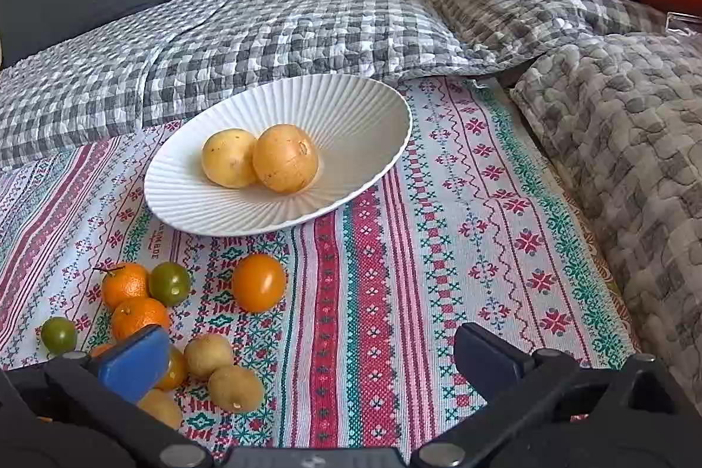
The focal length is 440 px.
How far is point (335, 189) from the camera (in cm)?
29.1
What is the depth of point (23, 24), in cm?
92.4
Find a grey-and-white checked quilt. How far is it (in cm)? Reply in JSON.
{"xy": [674, 166], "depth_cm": 19.2}
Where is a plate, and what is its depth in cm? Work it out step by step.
Position in the image: (359, 121)
Endpoints: (145, 199), (409, 111)
Size in the image = √((409 − 145)² + (199 − 111)²) = 278 px
True size ≈ 20.6 cm
Distance from the camera = focal length × true size ÷ size in the image = 440 × 20.6 ÷ 278 = 32.6 cm
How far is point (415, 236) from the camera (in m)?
0.269
